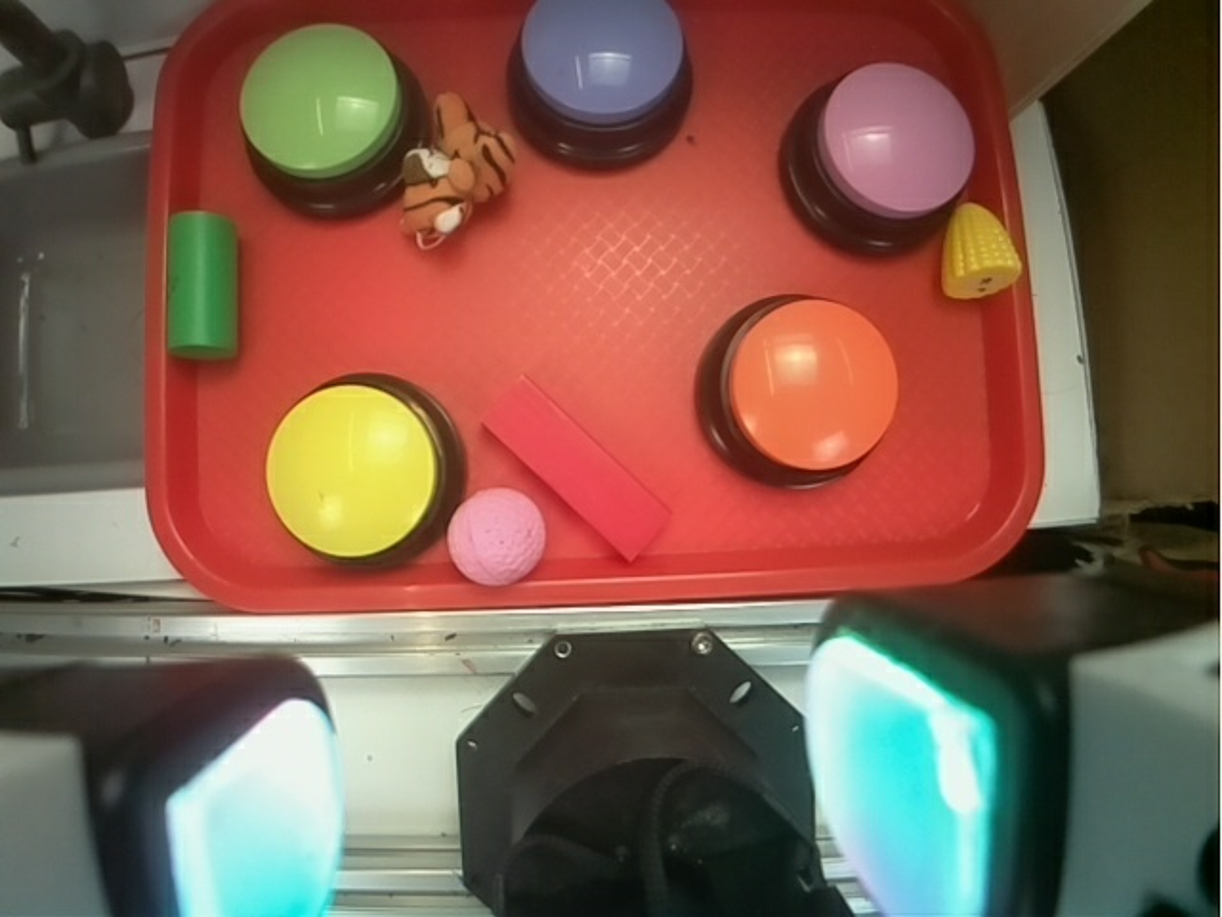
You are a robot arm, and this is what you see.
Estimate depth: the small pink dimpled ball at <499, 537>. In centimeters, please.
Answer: ~26.0 centimeters.
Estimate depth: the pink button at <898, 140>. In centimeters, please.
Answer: ~26.0 centimeters.
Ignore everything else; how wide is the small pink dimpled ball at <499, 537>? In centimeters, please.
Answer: ~4.1 centimeters.
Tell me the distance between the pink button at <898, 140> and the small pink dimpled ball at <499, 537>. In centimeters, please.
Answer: ~24.0 centimeters.
